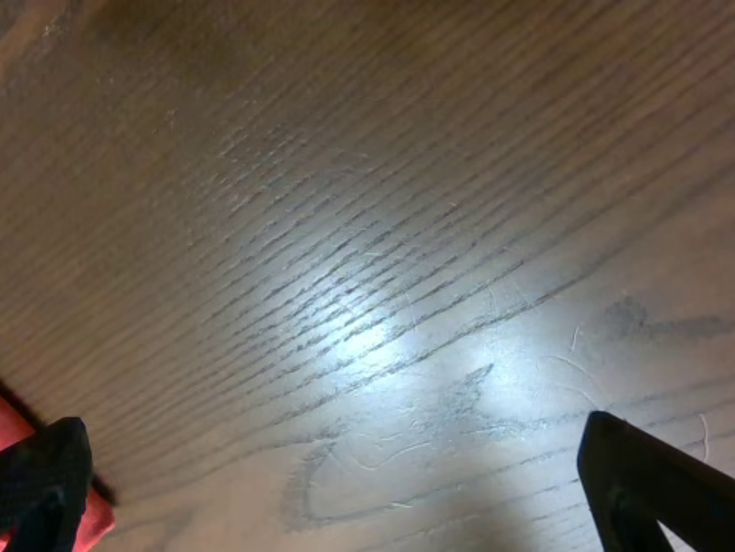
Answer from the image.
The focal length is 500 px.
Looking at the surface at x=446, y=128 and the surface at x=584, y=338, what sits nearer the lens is the surface at x=446, y=128.
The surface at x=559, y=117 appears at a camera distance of 16.0 centimeters.
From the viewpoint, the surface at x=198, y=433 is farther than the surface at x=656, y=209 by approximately 4.3 centimeters.
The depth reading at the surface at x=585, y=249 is 17.9 centimeters.
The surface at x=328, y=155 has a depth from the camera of 16.4 centimeters.
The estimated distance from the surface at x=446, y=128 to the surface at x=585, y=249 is 6.6 centimeters.
